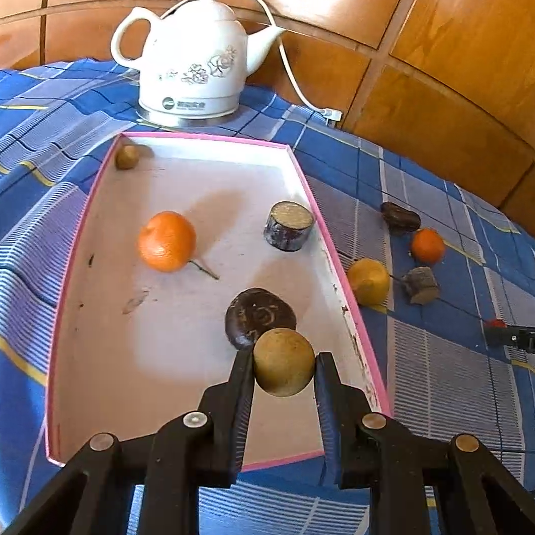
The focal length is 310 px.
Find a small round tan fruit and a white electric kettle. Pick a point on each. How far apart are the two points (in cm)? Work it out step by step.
Small round tan fruit: at (283, 354), depth ≈ 10.9 cm
White electric kettle: at (196, 62), depth ≈ 29.8 cm
Difference across the image ≈ 30.7 cm
Depth difference = 29.8 - 10.9 = 18.9 cm
Total distance = √(difference across the image² + depth difference²) = √(30.7² + 18.9²) = 36.1 cm
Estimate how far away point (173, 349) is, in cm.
18.3
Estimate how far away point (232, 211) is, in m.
0.277
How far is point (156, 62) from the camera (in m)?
0.296
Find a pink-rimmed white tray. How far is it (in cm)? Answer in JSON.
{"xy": [128, 365], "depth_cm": 16.7}
